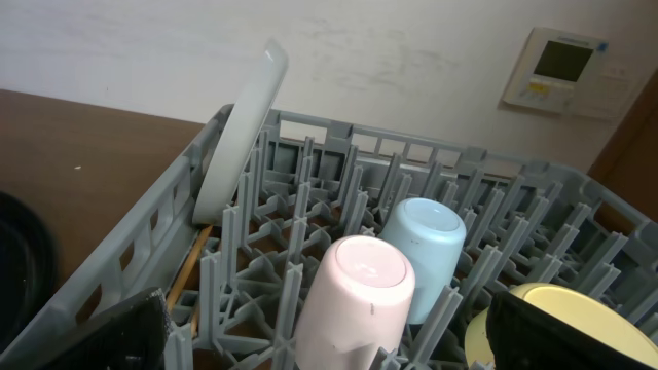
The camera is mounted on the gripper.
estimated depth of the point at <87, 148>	46 centimeters
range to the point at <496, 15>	53 centimeters
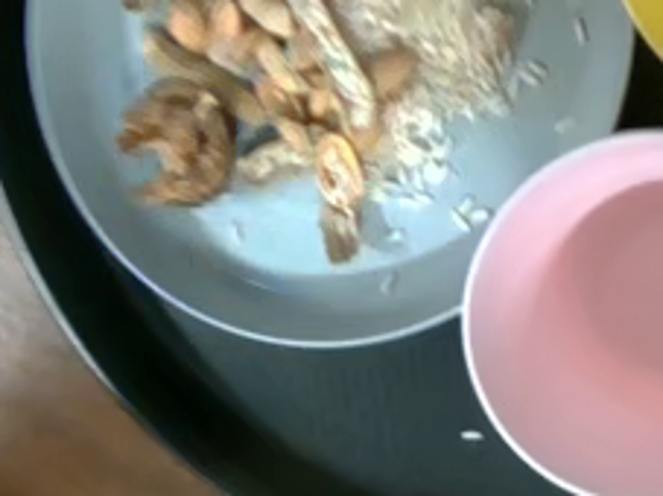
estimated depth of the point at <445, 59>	27 centimeters
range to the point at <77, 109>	31 centimeters
